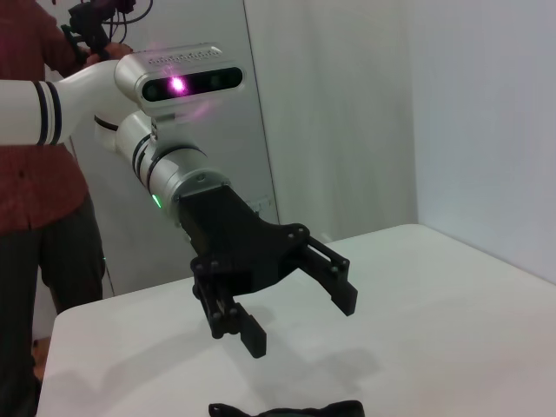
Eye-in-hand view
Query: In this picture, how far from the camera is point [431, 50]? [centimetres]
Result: Its depth is about 78.0 centimetres.
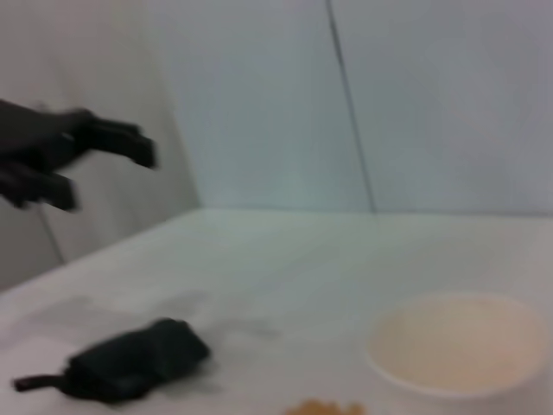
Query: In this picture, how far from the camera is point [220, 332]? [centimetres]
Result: Its depth is about 44.3 centimetres.
